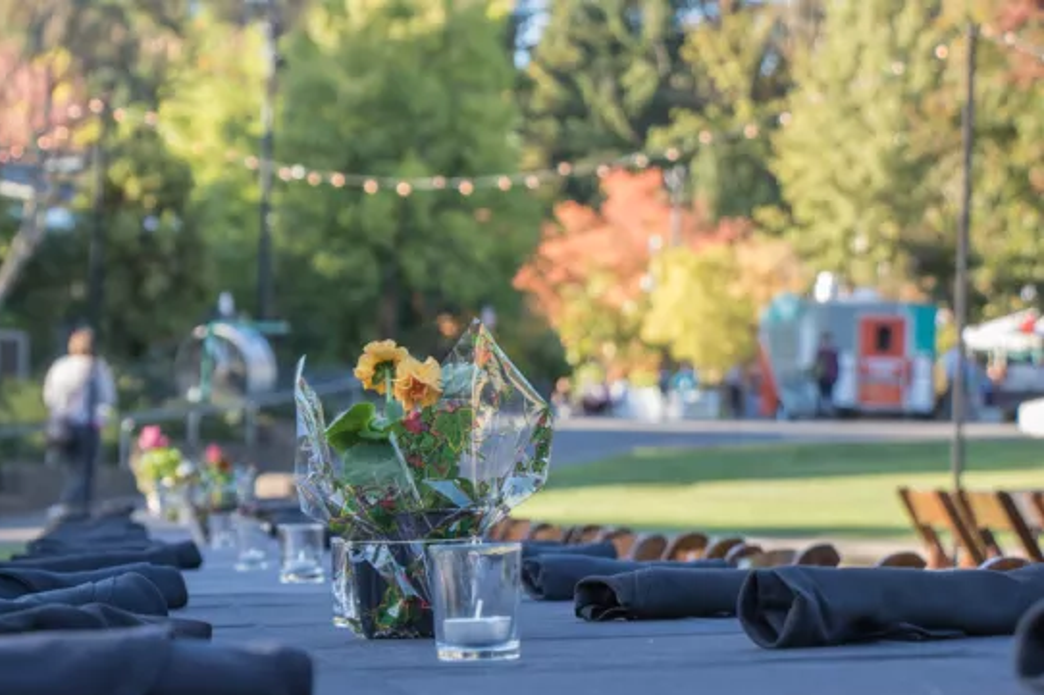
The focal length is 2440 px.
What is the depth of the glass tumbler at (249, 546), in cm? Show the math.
Opposite edges: (249, 516), (250, 571)
Physical size ≈ 19.1 cm
Size in pixels = √((250 − 249)² + (571 − 516)²) = 55 px
Depth = focal length × physical size / size in pixels = 2440 × 19.1 / 55 = 847.3 cm
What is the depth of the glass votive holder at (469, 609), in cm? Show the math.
Opposite edges: (474, 542), (474, 660)
Physical size ≈ 18.4 cm
Size in pixels = 660 − 542 = 118 px
Depth = focal length × physical size / size in pixels = 2440 × 18.4 / 118 = 380.5 cm
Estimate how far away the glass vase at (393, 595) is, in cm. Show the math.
Opposite edges: (388, 540), (388, 639)
Physical size ≈ 17.6 cm
Size in pixels = 639 − 540 = 99 px
Depth = focal length × physical size / size in pixels = 2440 × 17.6 / 99 = 433.8 cm
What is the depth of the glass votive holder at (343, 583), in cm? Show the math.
Opposite edges: (340, 537), (344, 628)
Physical size ≈ 16.7 cm
Size in pixels = √((344 − 340)² + (628 − 537)²) = 91 px
Depth = focal length × physical size / size in pixels = 2440 × 16.7 / 91 = 447.8 cm
